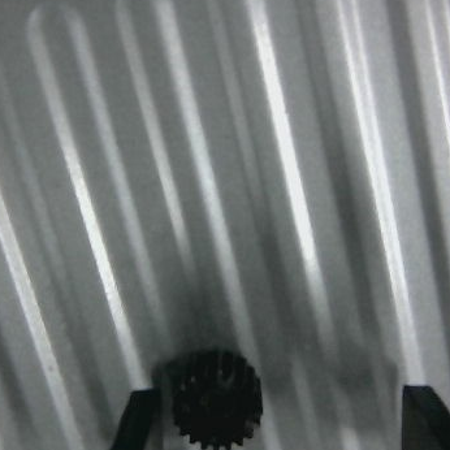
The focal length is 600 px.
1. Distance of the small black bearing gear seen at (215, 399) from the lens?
About 15 centimetres.
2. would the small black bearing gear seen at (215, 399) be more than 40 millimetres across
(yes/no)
no
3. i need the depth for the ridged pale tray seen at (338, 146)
14 centimetres.
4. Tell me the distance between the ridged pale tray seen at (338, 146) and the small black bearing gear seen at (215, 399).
Close to 7 centimetres.
